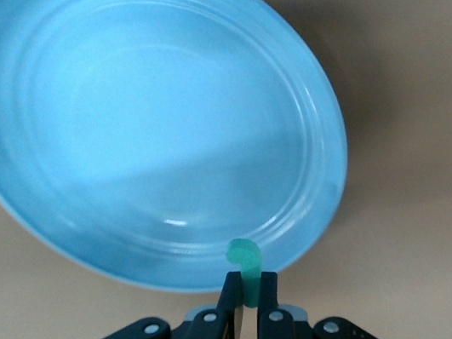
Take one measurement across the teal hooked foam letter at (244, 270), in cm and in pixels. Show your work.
Actual size ≈ 3.1 cm
Endpoints: (244, 238), (244, 304)
Apparent size = 304 - 238 = 66 px
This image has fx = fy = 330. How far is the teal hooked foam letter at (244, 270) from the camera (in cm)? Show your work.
Depth = focal length · actual size / apparent size = 330 · 3.1 / 66 = 15.5 cm
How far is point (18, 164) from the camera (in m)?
0.18
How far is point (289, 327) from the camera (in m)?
0.11
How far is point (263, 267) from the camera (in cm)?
21.1
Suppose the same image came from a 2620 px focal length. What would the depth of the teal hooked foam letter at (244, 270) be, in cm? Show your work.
Depth = focal length · actual size / apparent size = 2620 · 3.1 / 66 = 123.1 cm
